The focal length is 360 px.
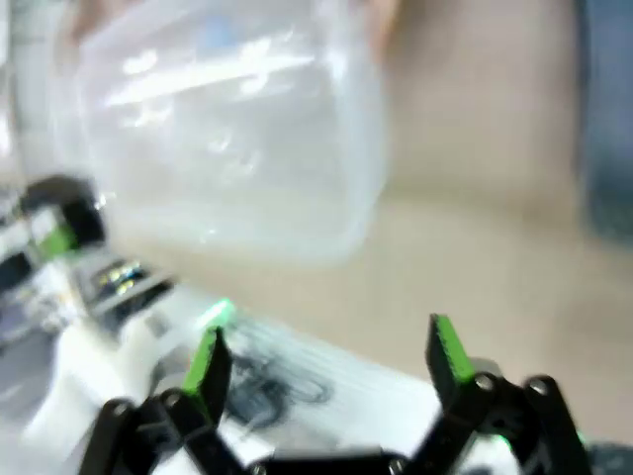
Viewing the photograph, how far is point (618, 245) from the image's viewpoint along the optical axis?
0.261 metres

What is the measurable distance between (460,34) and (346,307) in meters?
0.359

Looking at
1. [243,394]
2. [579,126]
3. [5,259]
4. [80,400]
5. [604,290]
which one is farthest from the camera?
[5,259]

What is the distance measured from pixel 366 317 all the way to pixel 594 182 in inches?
12.71

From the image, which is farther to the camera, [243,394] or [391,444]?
[243,394]

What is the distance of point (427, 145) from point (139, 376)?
675mm

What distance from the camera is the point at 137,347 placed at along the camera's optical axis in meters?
0.678

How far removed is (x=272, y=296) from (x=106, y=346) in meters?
0.411

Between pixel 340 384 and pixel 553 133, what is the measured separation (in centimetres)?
67.9

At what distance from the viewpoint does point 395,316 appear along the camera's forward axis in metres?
0.442

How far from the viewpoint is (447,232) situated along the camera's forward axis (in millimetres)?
362

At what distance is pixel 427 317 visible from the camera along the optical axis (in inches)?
16.36

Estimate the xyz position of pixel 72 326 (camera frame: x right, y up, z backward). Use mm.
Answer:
(-555, -183, -672)

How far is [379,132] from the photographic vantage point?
0.356m

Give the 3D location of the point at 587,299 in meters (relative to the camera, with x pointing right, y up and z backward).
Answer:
(0.280, -0.056, -0.296)

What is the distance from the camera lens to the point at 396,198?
14.98 inches

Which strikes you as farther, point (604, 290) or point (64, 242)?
point (64, 242)

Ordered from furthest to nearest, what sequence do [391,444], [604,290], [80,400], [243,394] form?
[243,394] > [391,444] > [80,400] > [604,290]

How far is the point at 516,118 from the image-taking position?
28.0 centimetres

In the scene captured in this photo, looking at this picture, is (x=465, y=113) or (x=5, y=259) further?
(x=5, y=259)

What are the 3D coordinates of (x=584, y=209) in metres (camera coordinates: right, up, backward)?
(0.251, 0.034, -0.272)

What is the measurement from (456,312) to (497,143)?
0.194 m

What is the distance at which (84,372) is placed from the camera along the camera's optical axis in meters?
0.617
